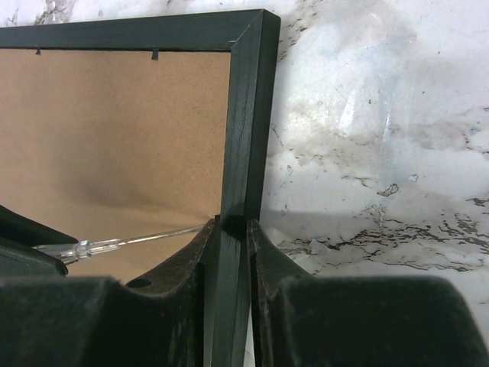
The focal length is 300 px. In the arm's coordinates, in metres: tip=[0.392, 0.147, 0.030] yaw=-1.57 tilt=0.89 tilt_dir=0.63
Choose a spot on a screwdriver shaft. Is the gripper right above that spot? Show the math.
Screwdriver shaft: pixel (152, 237)
Where the gripper would land: (238, 223)
Offset right in the picture ≈ -0.074 m
Offset up in the picture ≈ -0.024 m
Picture right, in the arm's axes = (cos(yaw), sin(yaw)) = (cos(-1.57), sin(-1.57)) = (0.001, -1.000)
Picture up, in the arm's axes = (-sin(yaw), cos(yaw)) = (1.000, 0.001)
Move = offset right · picture right + offset up · picture up = -0.074 · (0.001, -1.000) + (-0.024) · (1.000, 0.001) = (-0.024, 0.074) m
Goal = tip + move = (0.392, 0.147) + (-0.024, 0.074) = (0.368, 0.221) m
Length of the move = √((-0.024)² + 0.074²) = 0.078 m
Lined up (within 0.02 m)? 0.078 ≥ 0.02, so no
